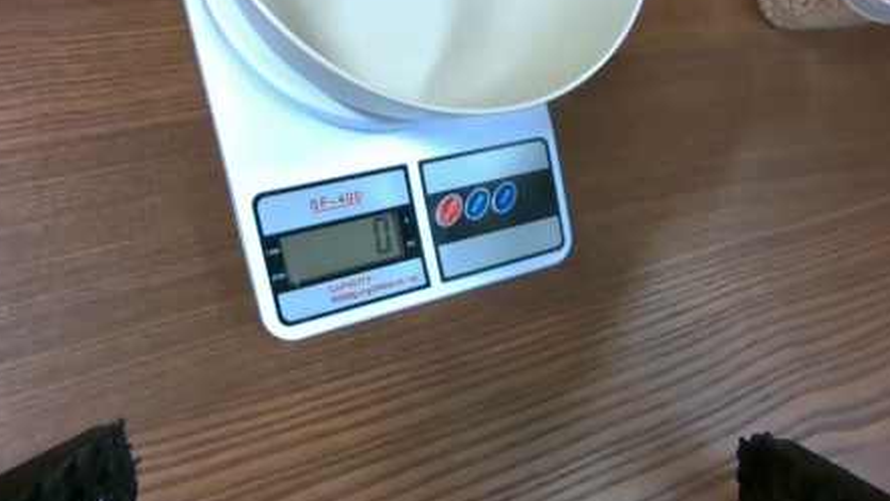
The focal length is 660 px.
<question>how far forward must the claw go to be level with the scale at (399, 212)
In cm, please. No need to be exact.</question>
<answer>19</answer>
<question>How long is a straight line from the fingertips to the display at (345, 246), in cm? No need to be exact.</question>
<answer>19</answer>
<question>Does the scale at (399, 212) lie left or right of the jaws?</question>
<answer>left</answer>
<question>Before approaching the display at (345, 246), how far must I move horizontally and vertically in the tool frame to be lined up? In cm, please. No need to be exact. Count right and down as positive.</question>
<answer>[-4, 5]</answer>
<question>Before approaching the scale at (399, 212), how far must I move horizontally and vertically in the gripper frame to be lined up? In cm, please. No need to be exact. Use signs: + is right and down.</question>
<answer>[-2, 4]</answer>
